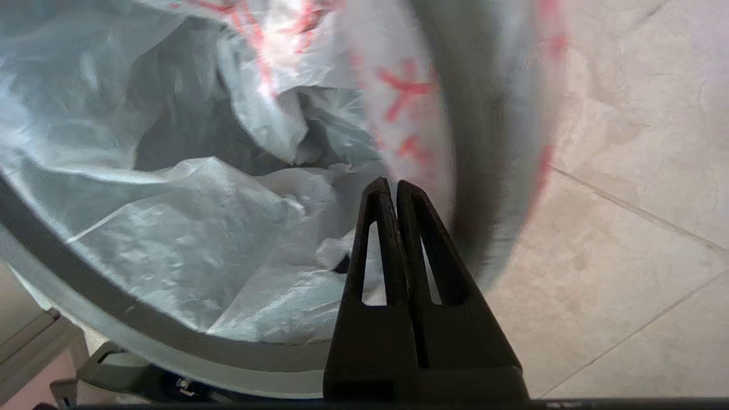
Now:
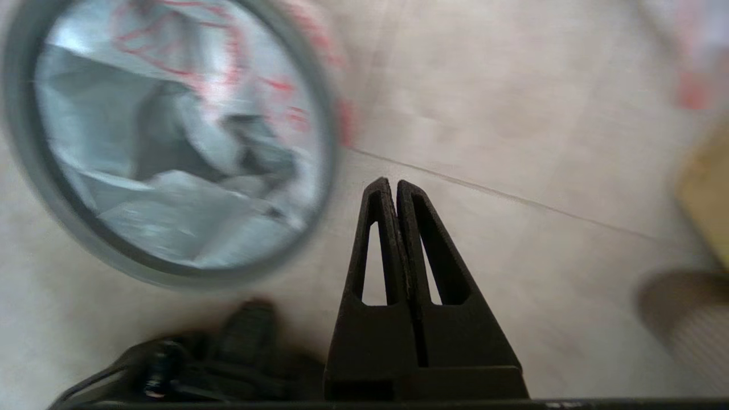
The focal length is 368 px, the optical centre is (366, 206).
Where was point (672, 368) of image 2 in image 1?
out of view
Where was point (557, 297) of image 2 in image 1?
[707, 371]
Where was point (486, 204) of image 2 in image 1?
[648, 238]
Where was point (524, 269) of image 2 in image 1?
[672, 328]
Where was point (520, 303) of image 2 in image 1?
[647, 363]
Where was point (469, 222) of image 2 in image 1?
[612, 256]
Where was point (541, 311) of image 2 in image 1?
[674, 379]
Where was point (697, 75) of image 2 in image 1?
out of view
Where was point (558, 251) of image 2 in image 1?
out of view
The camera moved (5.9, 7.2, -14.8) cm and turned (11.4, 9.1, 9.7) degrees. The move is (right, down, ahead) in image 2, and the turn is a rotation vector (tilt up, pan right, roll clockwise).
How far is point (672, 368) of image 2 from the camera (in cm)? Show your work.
In image 1: out of view, so can't triangulate
Depth: about 63.4 cm
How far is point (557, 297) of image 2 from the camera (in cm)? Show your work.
In image 1: (707, 371)
Lens distortion: small
Without the rotation = (707, 371) rotated by (-11.4, -9.1, -9.7) degrees = (663, 383)
Parallax in x = 663 - 557 = 106 px
Pixels from centre = 663 - 366 = 297 px
Depth = (focal length * move right - pixels from centre * move ahead) / parallax = (368 * 5.9 - 297 * (-14.8)) / 106 = (2171.2 - (-4395.6)) / 106 = 6566.8 / 106 = 62.0 cm
